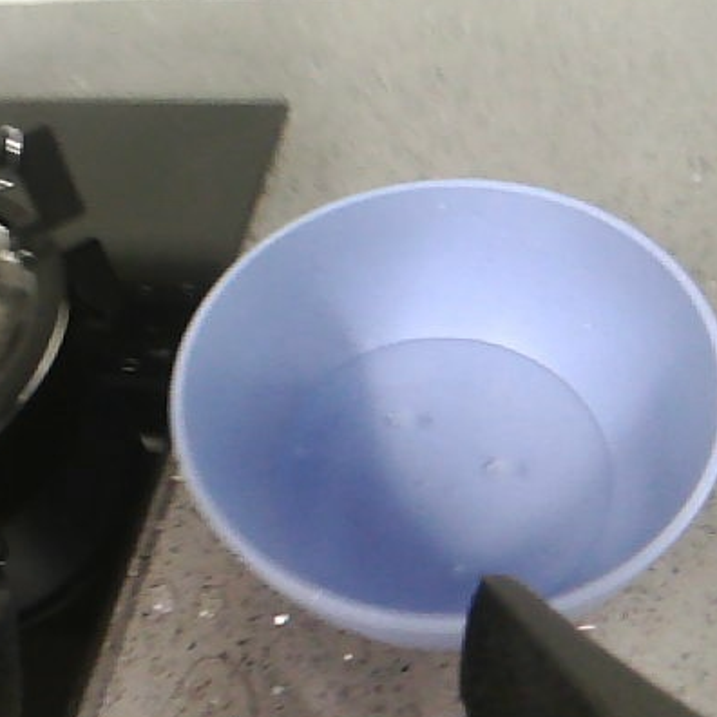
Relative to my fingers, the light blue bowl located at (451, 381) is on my right.
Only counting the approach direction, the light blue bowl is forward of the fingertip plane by 195 mm.
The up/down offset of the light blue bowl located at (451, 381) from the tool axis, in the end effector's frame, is 30 mm down.
